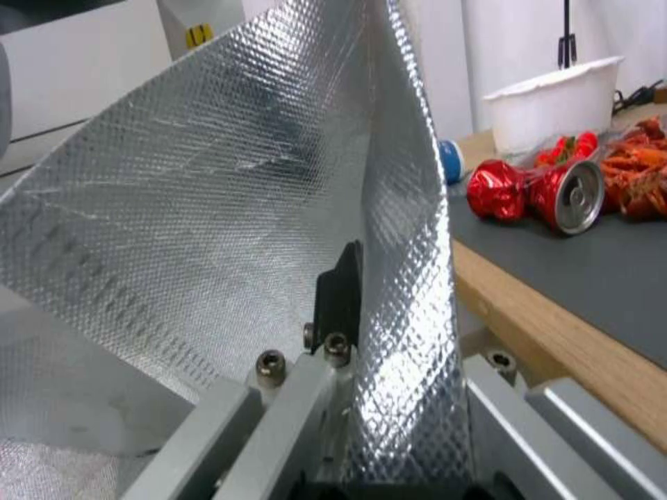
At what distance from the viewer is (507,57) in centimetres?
109.9

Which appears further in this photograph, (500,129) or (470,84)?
(470,84)

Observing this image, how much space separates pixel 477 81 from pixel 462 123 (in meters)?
0.126

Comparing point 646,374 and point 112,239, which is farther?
point 646,374

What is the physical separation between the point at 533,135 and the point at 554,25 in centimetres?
50.8

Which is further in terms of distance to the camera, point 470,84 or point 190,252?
point 470,84

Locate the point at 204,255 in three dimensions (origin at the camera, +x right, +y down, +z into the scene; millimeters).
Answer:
(-63, 2, 164)

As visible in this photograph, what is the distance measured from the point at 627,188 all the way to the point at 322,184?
30.5 cm

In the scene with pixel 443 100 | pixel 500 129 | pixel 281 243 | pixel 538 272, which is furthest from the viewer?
pixel 443 100

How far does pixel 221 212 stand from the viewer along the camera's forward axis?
0.160 meters

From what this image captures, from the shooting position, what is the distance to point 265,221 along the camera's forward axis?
16.7cm

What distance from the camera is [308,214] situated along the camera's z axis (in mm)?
168

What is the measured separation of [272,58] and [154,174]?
0.063m

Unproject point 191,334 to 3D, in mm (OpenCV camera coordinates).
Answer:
(-71, 31, 167)

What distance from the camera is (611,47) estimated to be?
0.774 metres

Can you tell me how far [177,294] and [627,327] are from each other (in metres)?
0.267

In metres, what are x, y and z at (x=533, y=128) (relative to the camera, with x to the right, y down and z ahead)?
(0.343, -0.159, 0.578)

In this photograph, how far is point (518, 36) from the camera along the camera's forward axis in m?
1.032

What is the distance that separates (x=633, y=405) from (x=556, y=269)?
0.427ft

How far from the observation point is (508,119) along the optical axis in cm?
60.5

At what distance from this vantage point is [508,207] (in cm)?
36.5

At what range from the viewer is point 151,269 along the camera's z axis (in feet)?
0.516

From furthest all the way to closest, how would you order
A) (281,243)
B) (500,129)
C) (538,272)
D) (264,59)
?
(500,129) → (538,272) → (281,243) → (264,59)
